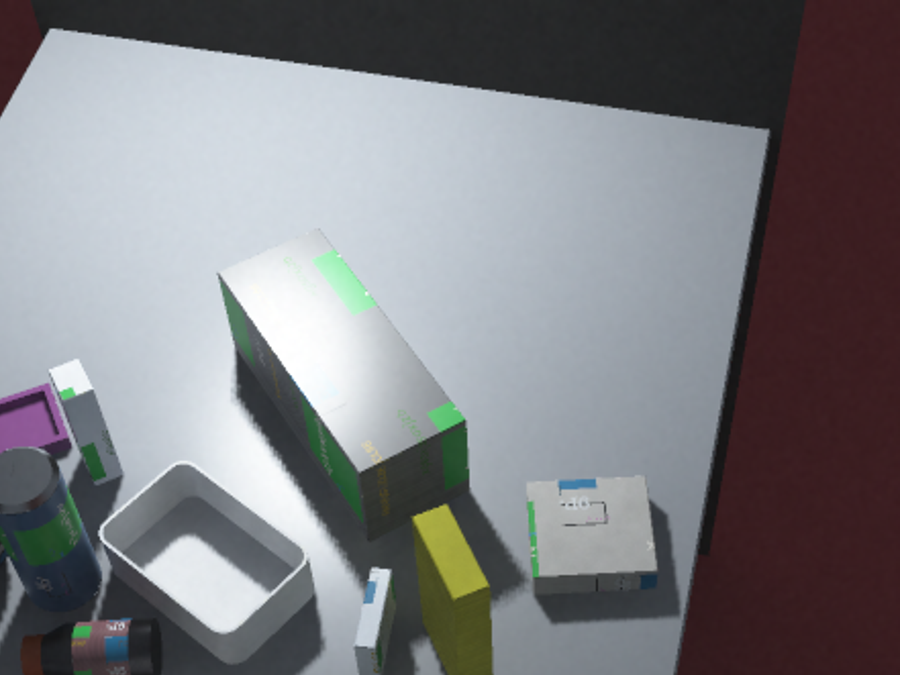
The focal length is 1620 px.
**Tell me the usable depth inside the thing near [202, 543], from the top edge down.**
approximately 4cm

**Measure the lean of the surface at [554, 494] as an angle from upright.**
approximately 90°

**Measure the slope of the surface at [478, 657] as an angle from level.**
approximately 90°

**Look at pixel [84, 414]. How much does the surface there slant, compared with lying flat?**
approximately 90°

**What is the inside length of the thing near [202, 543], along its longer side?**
approximately 13cm

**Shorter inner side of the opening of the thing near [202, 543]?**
approximately 8cm

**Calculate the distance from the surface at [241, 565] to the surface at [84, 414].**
approximately 15cm

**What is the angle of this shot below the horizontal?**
approximately 50°

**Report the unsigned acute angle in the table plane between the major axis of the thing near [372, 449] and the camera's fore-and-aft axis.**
approximately 28°

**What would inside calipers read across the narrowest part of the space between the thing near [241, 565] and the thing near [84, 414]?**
approximately 5cm

